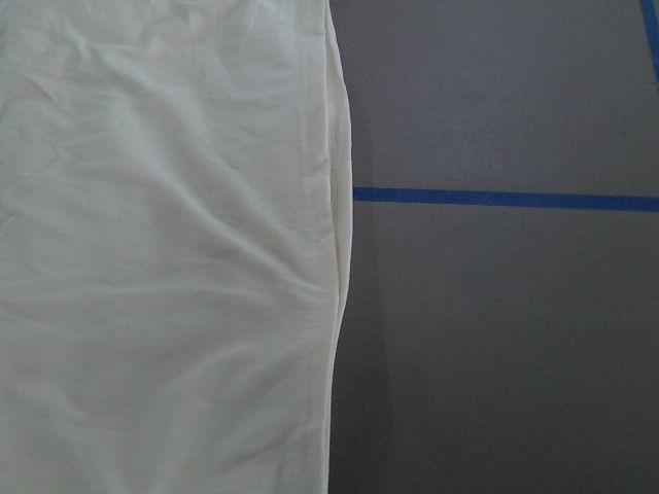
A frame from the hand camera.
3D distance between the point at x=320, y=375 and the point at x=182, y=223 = 13.0 cm
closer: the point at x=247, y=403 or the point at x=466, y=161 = the point at x=247, y=403
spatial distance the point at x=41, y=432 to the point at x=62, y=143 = 18.8 cm
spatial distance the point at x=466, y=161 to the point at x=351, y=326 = 13.5 cm
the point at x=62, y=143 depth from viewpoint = 32.8 cm
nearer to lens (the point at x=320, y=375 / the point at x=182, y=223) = the point at x=320, y=375
